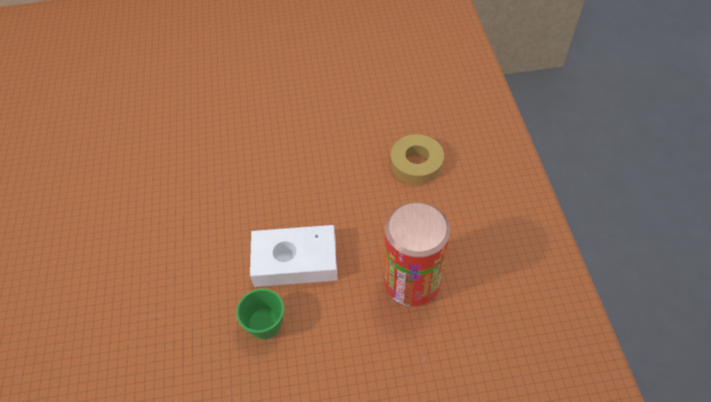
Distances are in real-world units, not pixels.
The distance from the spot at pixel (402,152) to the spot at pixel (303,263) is 21.0cm.
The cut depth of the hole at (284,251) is 2.2cm.
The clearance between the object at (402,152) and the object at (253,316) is 23.4cm.
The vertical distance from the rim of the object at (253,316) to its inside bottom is 3.2cm.
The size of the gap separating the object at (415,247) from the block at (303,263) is 5.5cm.
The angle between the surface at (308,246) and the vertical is 90 degrees.
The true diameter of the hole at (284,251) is 2.8cm.
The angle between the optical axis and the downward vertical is 35 degrees.
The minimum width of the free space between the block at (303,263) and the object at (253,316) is 2.5cm.
